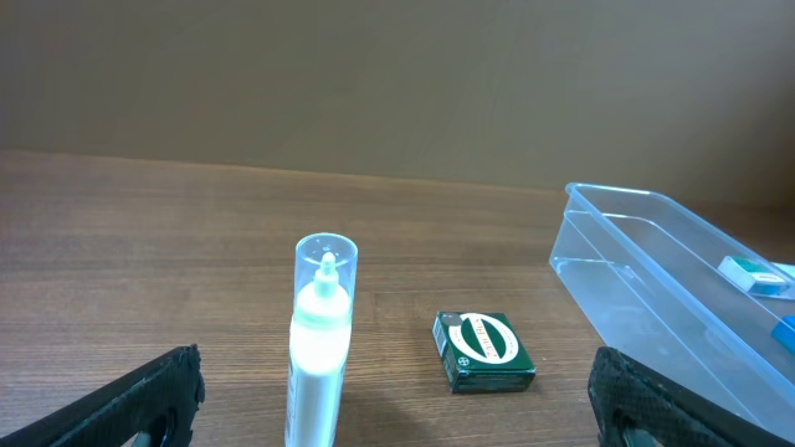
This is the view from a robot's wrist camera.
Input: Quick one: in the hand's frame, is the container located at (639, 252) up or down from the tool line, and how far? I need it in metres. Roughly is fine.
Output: Down 0.09 metres.
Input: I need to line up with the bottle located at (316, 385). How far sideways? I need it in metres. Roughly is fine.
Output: Left 0.04 metres.
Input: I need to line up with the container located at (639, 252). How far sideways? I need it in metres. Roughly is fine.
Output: Right 0.20 metres.
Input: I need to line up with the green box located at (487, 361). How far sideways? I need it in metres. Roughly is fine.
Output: Right 0.07 metres.
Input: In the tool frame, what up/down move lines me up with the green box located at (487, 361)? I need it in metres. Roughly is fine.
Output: Down 0.15 metres.
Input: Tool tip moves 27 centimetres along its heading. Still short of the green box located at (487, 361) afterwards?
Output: No.
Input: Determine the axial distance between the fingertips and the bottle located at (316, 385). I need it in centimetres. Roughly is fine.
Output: 6 centimetres.
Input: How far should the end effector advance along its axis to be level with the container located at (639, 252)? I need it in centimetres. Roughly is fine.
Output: 22 centimetres.
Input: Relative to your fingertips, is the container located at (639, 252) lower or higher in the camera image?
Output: Higher.
